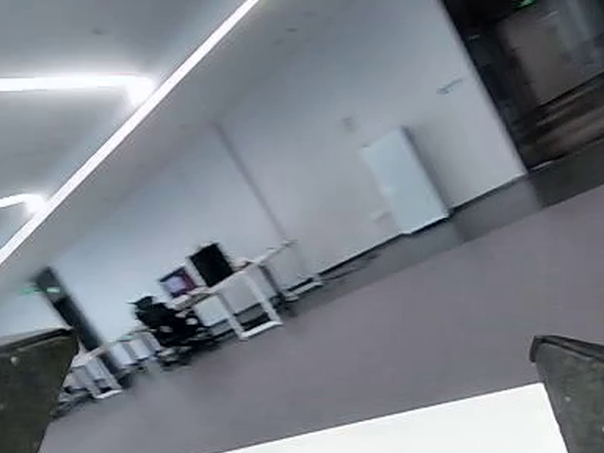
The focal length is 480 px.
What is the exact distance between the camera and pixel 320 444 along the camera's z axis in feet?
1.592

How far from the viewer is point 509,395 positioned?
1.276 feet

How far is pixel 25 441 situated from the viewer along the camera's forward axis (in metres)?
0.073

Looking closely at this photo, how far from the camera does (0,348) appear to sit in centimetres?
7.1

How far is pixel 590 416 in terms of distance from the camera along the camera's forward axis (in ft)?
0.234

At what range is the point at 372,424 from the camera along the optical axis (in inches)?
18.34
